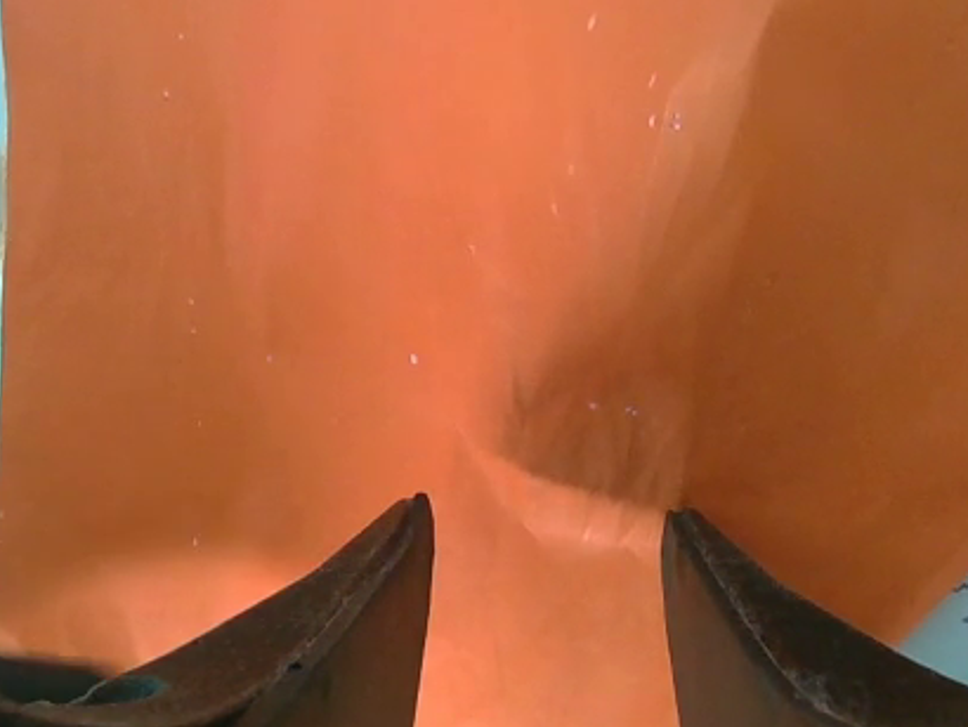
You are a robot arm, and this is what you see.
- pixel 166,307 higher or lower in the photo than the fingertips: higher
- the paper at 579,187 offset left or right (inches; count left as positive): -0.2
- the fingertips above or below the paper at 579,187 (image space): below
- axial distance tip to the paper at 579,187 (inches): 1.6
